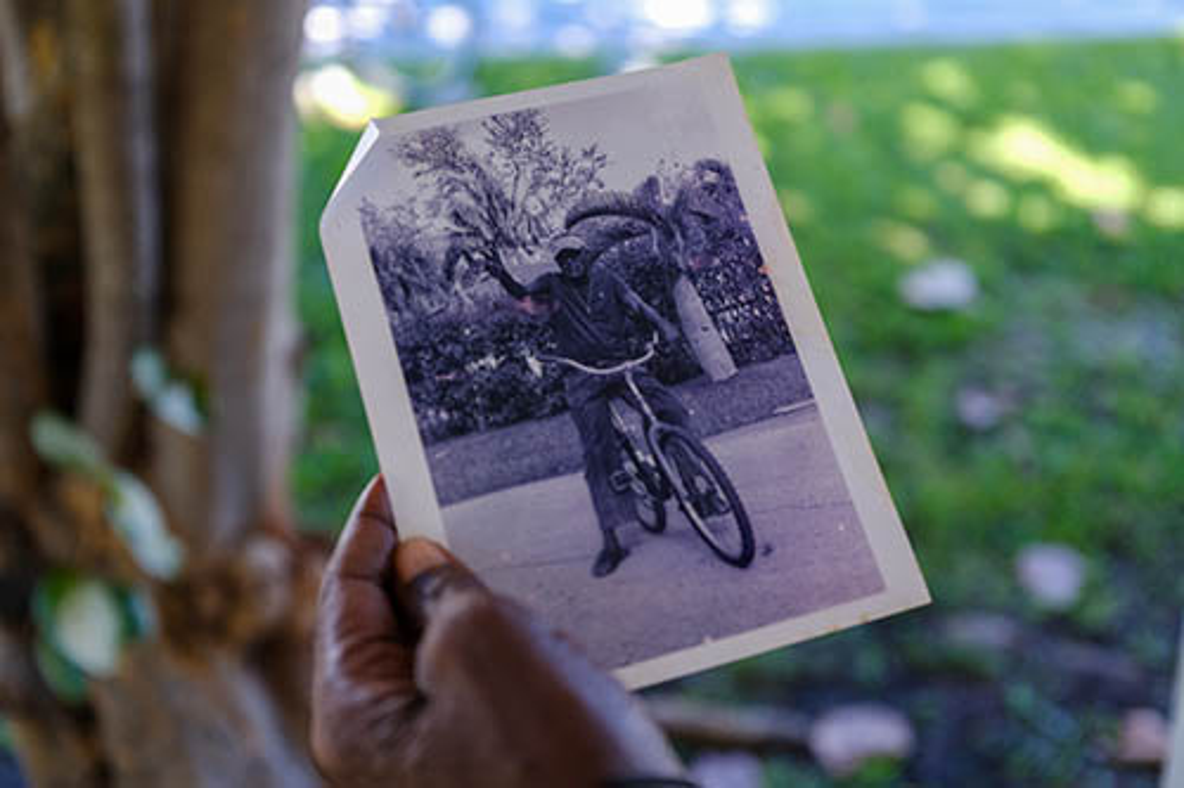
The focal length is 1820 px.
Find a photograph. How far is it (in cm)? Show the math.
Position in the image: (614, 375)
Endpoints: (453, 114), (780, 644)
Apparent span = sqrt((780 - 453)^2 + (644 - 114)^2) = 623 px
Real span ≈ 13.4 cm
Distance from the camera = focal length * real span / apparent span = 1820 * 13.4 / 623 = 39.1 cm
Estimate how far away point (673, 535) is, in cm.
39.0
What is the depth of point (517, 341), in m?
0.390
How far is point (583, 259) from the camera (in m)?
0.396
